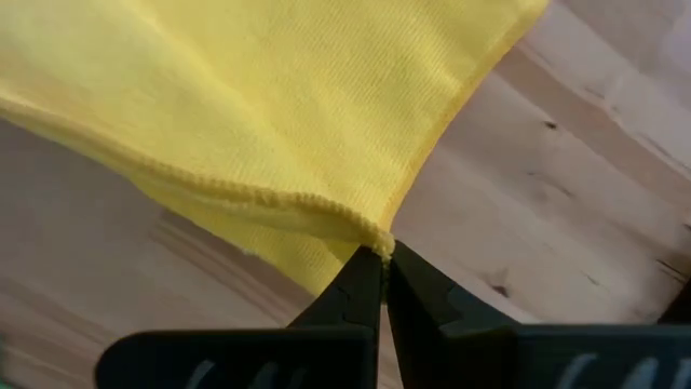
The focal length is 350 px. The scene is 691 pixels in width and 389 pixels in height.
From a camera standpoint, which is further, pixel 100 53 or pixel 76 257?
pixel 76 257

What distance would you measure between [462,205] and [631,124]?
0.099 metres

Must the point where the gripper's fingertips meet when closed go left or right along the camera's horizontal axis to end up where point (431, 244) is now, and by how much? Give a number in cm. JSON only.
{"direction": "right", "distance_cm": 3.1}

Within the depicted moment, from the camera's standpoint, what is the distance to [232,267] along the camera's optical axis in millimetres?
177

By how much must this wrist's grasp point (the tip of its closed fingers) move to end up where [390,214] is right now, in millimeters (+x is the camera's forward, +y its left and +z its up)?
(64, -9, 9)

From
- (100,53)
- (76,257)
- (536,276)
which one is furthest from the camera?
(536,276)

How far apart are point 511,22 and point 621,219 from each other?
0.122 m

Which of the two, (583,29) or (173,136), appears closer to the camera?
(173,136)

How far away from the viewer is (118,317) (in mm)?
175

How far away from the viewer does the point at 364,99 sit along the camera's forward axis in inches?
6.49

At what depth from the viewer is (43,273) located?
16.9 cm

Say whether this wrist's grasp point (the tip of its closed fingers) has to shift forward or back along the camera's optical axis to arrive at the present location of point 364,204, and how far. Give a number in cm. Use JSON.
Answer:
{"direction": "forward", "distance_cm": 5.8}

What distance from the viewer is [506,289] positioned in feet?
0.625

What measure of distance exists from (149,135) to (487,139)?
15.9 centimetres

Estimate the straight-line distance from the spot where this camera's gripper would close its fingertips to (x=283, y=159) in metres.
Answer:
0.073

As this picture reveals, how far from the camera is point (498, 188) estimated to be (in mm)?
182

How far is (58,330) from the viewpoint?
0.174 meters

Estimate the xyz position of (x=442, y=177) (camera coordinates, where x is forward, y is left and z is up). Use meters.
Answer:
(0.179, -0.046, 0.009)

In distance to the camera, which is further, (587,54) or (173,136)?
(587,54)

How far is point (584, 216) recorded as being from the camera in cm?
18.8

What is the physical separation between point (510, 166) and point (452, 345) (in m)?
0.149

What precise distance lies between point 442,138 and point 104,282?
0.183 m

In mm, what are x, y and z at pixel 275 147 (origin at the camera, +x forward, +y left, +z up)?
(159, 34, 22)

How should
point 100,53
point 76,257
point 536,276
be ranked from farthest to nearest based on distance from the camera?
point 536,276 → point 76,257 → point 100,53

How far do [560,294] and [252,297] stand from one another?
16.8cm

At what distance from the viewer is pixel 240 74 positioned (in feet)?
0.520

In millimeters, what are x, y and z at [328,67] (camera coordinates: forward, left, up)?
(162, 10, 59)
